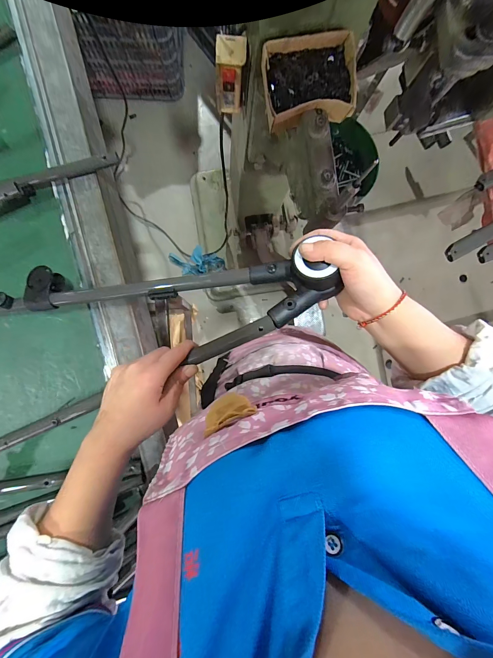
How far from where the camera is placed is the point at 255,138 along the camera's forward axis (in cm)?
59.5

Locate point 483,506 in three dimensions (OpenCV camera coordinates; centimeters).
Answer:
(12.2, 9.2, 15.1)

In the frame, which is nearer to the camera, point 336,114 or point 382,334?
point 382,334

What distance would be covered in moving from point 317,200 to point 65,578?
0.53m

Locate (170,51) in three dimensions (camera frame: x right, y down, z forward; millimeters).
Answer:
(-302, -1097, 1158)

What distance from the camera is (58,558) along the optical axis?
0.26 m

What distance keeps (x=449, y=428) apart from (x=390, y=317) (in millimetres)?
145

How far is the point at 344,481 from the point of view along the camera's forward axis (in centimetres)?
17.3

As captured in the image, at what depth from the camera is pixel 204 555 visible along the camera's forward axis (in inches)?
6.65

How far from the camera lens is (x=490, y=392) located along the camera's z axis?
283 mm

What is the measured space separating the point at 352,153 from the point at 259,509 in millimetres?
613

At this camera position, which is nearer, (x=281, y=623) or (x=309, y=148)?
(x=281, y=623)

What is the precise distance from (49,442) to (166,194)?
1.19m

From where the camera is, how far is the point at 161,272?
133.8 centimetres

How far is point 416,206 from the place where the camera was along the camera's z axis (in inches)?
55.42

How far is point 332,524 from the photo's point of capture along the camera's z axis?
0.16 meters

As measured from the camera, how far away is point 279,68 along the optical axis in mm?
435

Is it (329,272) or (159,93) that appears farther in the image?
(159,93)

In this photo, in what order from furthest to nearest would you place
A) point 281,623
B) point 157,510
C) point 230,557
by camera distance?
1. point 157,510
2. point 230,557
3. point 281,623

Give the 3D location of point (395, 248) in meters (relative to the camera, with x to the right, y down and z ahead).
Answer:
(0.768, -0.415, 1.503)

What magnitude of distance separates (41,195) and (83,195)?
2.85 inches

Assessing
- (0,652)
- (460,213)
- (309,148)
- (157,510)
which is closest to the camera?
(157,510)

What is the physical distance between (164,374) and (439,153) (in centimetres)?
176.6
